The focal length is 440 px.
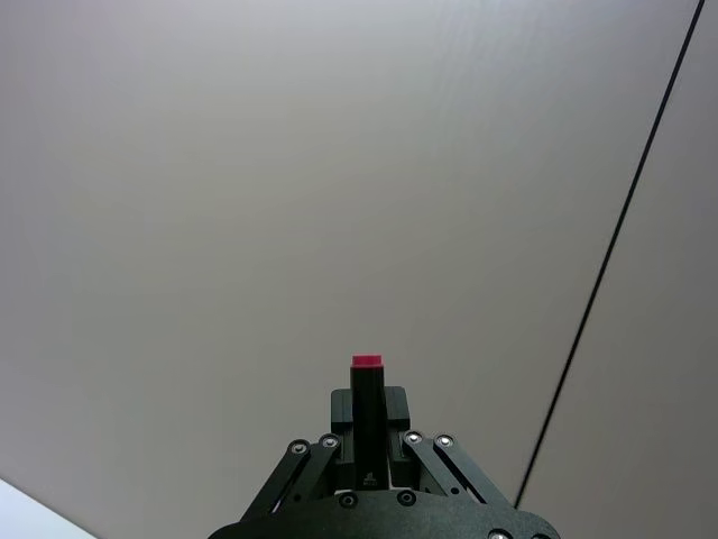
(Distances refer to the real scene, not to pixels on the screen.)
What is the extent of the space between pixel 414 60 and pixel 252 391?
0.36 meters

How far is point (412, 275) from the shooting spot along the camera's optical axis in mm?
414

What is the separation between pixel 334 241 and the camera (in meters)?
0.43

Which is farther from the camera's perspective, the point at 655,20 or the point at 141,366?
the point at 141,366

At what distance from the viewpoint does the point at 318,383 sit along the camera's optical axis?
425 mm

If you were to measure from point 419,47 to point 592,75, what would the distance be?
0.16 meters

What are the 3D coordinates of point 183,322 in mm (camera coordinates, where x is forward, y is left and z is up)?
(461, 181, -55)

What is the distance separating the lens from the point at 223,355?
449 mm

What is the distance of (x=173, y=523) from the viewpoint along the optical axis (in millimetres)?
442

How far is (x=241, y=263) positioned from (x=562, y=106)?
1.105 feet

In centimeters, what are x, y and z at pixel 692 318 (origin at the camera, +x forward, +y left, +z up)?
(35.0, -26.9, -3.9)

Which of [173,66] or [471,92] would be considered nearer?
[471,92]

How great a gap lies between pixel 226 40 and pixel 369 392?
1.490 ft

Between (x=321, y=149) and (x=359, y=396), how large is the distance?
1.105ft

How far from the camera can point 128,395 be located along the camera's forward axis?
467 mm

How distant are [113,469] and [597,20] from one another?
640mm

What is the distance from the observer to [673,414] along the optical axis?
34.9 cm

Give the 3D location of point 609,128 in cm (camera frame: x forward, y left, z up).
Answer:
(37.7, -21.8, 12.2)

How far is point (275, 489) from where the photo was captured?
119 mm

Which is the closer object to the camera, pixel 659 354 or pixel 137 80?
pixel 659 354

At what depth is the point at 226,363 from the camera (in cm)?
44.8
